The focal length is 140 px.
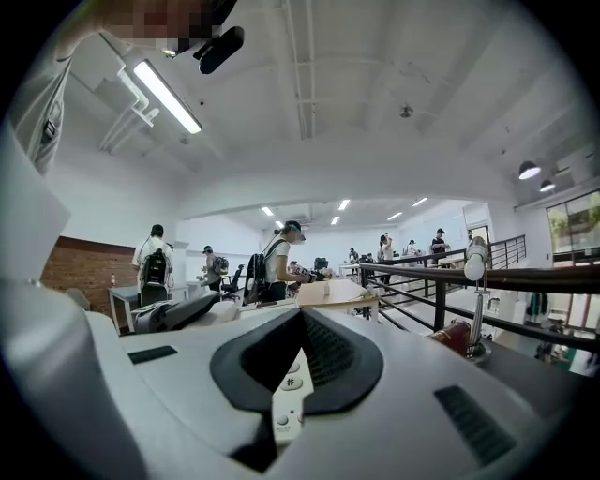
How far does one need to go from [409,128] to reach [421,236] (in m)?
3.840

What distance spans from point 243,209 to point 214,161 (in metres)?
1.357

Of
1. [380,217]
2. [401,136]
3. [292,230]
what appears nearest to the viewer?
[292,230]

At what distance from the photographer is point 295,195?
7.582ft

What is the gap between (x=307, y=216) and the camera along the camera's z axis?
191.96 inches

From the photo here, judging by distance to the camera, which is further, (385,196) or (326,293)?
(385,196)

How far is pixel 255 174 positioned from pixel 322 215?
3054mm

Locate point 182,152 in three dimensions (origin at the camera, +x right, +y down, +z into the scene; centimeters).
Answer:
(-240.8, -172.8, 207.3)

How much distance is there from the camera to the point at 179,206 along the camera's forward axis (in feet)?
8.233

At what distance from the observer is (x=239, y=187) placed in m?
2.403

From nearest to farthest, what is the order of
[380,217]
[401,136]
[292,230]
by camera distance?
[292,230] < [401,136] < [380,217]

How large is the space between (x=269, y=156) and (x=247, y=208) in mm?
1083

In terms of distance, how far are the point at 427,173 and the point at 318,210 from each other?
11.283 feet

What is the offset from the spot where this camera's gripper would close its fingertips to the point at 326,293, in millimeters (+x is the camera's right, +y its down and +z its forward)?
(275, 555, 1358)

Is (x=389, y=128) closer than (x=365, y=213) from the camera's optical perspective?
Yes

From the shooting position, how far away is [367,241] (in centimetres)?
502.2

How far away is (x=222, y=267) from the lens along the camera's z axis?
9.782 feet

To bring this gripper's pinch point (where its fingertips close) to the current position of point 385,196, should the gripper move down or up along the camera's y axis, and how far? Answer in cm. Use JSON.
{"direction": "up", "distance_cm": 79.1}

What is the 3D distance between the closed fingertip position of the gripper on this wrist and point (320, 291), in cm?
169.9

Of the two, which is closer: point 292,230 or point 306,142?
point 292,230

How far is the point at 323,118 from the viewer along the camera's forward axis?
2.086 metres

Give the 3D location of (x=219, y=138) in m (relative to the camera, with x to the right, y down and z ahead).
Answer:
(-1.530, -1.861, 2.091)

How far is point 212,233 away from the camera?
11.952 ft

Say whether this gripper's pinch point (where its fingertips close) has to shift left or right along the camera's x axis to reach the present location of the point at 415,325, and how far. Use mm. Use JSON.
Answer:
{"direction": "right", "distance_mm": 1563}

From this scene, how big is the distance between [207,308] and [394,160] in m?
3.232

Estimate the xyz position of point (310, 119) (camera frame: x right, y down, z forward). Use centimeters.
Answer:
(14.8, -201.0, 198.0)

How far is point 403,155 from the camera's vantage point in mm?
2222
